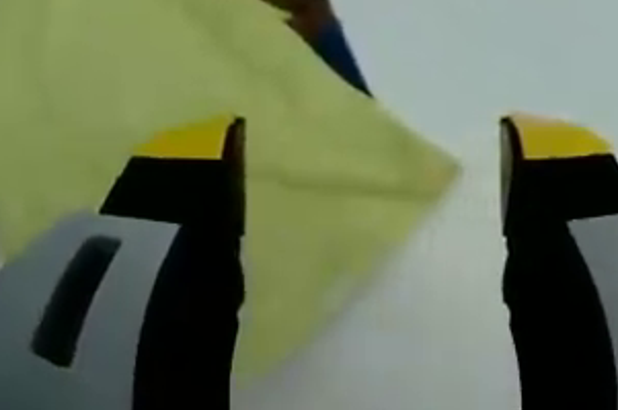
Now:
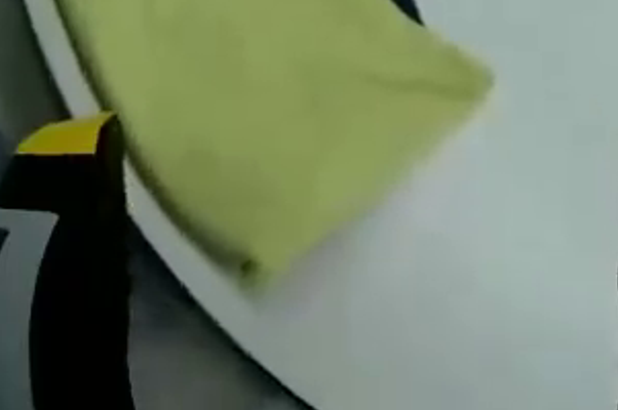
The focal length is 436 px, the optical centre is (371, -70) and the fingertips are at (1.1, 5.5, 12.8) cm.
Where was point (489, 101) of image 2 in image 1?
[456, 195]
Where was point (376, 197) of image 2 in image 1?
[297, 341]
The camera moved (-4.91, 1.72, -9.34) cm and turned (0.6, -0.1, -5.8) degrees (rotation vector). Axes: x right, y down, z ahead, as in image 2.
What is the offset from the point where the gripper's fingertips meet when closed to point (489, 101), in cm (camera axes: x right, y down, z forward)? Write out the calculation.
Same point in image 1: (456, 195)
Lens distortion: too large to triangulate
Depth: about 26.6 cm
Right of the camera: about 7.8 cm
Down from the camera: about 11.4 cm
Offset = (right, down, depth) - fingertips = (7.8, 11.4, 26.6) - (1.1, 5.5, 12.8) = (6.7, 5.9, 13.8) cm
Between the fingers? no
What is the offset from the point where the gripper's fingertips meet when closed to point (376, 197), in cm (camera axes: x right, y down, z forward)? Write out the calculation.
Same point in image 1: (297, 341)
Lens distortion: too large to triangulate
Depth: about 20.9 cm
Right of the camera: about 0.3 cm
Down from the camera: about 14.8 cm
Offset = (right, down, depth) - fingertips = (0.3, 14.8, 20.9) - (1.1, 5.5, 12.8) = (-0.8, 9.3, 8.1) cm
Between the fingers? no
